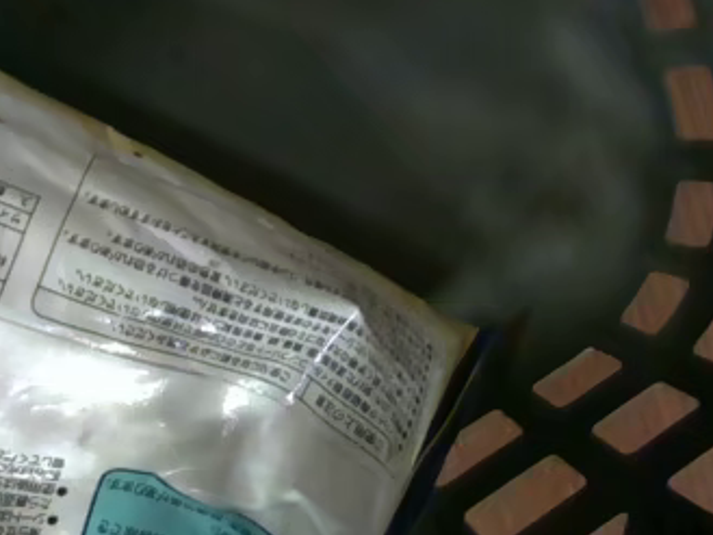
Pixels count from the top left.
Q: How far is pixel (7,289) from where the picture was taken in centimeters? A rough figure will do. Just the number.
A: 13
Q: Compute the depth of pixel (538,254) in camera coordinates. (in centimeters) A rough figure will do. Just the number.
A: 20
Q: Checking: how far is pixel (118,499) from my camera right now in centimeters? A rough figure will do. Just the number.
A: 14
Q: distance from camera to pixel (549,468) in centimeters? A rough figure will do. Just the number.
A: 16
Q: What's the length of the vector from pixel (282,180) to pixel (7,289) in centimeters? A rough figure will do. Just the number.
A: 7
Q: whats closer to the camera pixel (1,215) or pixel (282,180)
A: pixel (1,215)
